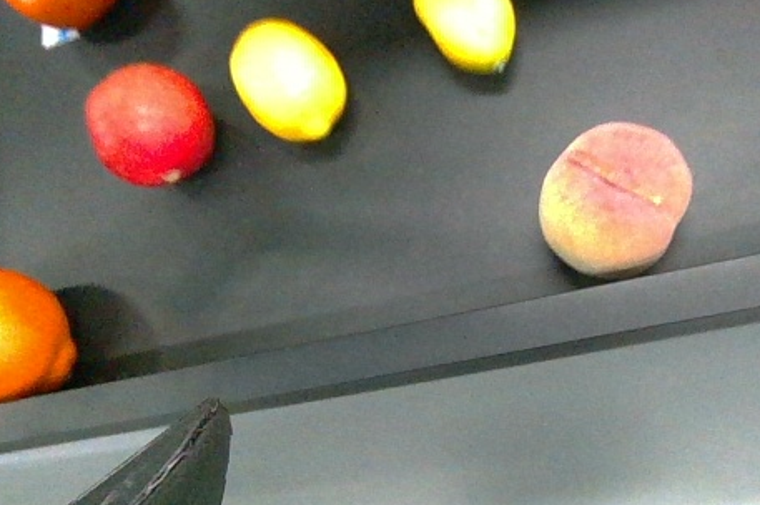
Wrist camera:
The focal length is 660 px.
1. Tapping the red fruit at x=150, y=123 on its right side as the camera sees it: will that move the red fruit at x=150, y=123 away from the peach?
yes
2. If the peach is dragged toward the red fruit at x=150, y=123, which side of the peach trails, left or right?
right
